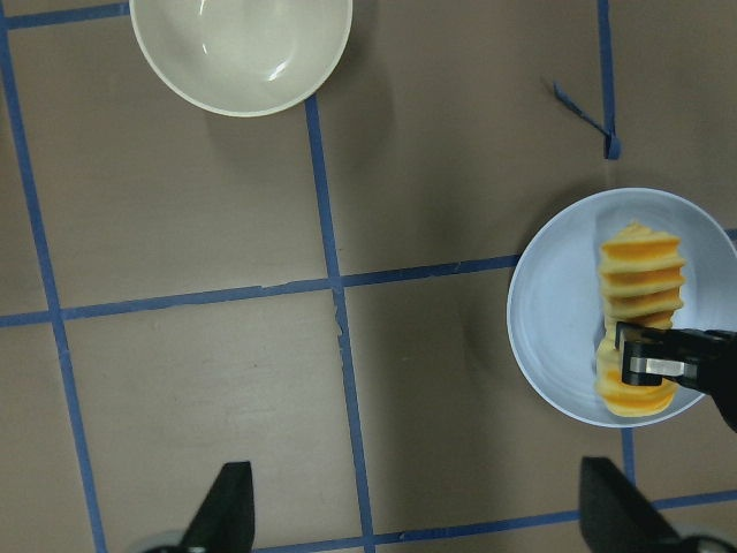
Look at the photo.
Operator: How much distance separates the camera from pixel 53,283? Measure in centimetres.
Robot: 45 centimetres
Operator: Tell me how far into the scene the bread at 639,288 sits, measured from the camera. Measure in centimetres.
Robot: 41 centimetres
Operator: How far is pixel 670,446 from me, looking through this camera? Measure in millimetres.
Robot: 480 millimetres
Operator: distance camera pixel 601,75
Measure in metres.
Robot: 0.44 metres
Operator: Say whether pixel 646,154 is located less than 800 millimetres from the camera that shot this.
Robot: yes
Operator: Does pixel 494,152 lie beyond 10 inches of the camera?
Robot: yes
